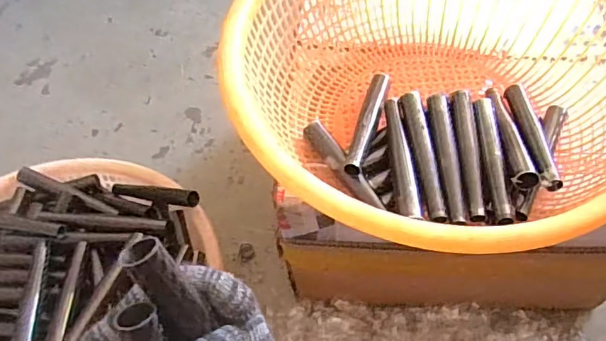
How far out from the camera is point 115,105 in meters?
0.98

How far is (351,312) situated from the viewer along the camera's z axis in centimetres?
67.8

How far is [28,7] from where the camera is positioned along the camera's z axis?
1.14 meters

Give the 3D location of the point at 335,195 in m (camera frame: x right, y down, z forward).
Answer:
(0.025, 0.018, 0.365)

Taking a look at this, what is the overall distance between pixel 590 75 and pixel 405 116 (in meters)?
0.21

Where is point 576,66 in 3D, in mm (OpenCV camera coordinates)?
(303, -116, 520)

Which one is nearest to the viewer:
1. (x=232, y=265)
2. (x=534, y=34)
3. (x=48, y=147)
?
(x=534, y=34)

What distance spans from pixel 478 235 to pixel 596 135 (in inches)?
9.69

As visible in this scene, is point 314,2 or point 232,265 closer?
point 314,2

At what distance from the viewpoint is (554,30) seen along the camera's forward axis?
54.2 cm

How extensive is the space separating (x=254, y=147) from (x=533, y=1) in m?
0.38

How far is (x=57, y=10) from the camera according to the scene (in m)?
1.12

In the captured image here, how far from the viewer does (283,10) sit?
1.771ft

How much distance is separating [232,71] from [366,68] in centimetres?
21.6

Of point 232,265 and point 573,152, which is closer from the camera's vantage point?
point 573,152

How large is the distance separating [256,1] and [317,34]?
10.8 centimetres

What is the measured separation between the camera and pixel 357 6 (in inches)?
23.66

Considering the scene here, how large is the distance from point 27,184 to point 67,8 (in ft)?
1.75

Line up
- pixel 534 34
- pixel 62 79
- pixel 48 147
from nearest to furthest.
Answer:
1. pixel 534 34
2. pixel 48 147
3. pixel 62 79

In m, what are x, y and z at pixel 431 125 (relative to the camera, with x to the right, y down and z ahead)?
(0.132, -0.046, 0.501)

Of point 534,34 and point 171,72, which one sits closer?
point 534,34

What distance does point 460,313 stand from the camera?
66.5 cm

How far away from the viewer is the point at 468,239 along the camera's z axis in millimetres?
333
